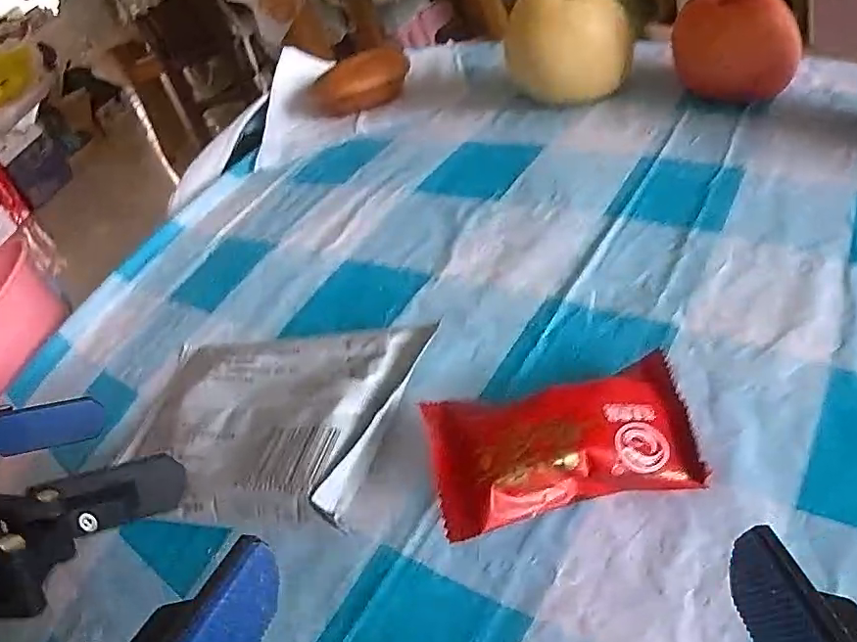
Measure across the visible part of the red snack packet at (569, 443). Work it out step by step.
True span ≈ 7.5 cm
Edges: (432, 474), (688, 417)
Apparent span = √((688 − 432)² + (474 − 417)²) = 262 px
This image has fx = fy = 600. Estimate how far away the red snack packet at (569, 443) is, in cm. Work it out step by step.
Depth = focal length × true span ÷ apparent span = 600 × 7.5 ÷ 262 = 17.2 cm
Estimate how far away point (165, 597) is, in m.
0.182
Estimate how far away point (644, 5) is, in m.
1.281
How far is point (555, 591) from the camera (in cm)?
15.8
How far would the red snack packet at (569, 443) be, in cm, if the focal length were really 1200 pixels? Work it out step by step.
Depth = focal length × true span ÷ apparent span = 1200 × 7.5 ÷ 262 = 34.4 cm
